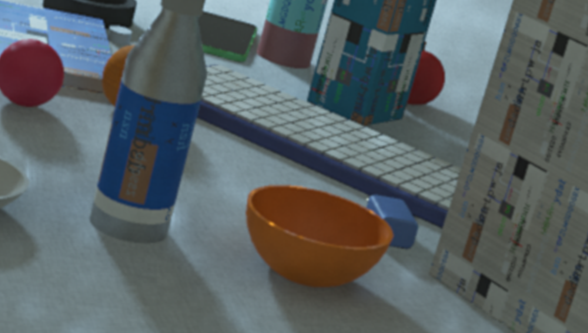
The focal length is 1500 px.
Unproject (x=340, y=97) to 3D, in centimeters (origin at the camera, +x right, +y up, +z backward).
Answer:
(4.5, 6.7, -146.4)

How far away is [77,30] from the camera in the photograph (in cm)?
146.5

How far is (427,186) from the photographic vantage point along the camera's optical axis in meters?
1.279

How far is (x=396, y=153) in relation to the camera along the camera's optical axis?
1.346 meters

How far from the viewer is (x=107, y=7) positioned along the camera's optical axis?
5.054 feet

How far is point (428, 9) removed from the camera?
1.471 metres

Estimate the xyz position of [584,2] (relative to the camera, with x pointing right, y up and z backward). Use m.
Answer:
(0.199, 0.112, -1.017)

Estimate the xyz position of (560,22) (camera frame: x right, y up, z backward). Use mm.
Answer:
(185, 100, -1033)

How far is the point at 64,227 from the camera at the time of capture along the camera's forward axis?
3.420 ft

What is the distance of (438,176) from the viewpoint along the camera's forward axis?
1.313 meters

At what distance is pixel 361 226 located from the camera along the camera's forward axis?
1.100 metres

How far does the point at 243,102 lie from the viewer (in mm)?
1376
